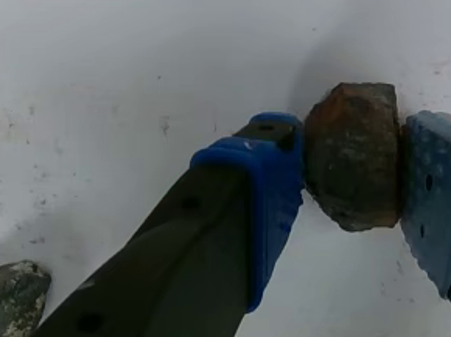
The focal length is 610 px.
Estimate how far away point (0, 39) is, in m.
0.114
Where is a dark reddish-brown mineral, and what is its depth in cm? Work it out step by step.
Location: (350, 128)
Endpoints: (305, 157), (398, 157)
Span in the image = 398 - 305 = 93 px
Physical span ≈ 2.0 cm
Depth = focal length · physical span / span in the image = 610 · 2.0 / 93 = 13.1 cm
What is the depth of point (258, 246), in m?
0.118
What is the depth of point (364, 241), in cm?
13.2
